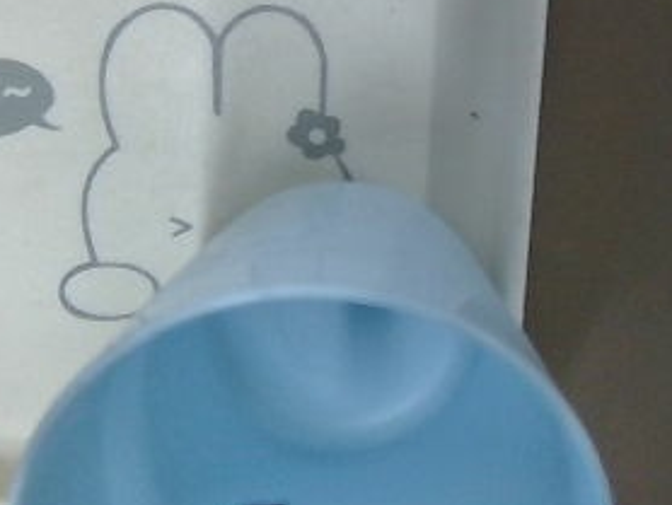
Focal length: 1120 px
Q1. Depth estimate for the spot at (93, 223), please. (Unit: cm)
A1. 22.1

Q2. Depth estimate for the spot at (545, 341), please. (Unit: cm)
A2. 22.9

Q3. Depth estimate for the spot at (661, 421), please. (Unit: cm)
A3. 23.4

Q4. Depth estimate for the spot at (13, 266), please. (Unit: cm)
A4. 22.5

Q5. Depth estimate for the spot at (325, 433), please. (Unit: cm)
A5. 23.1

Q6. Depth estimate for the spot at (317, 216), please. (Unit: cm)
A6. 18.8

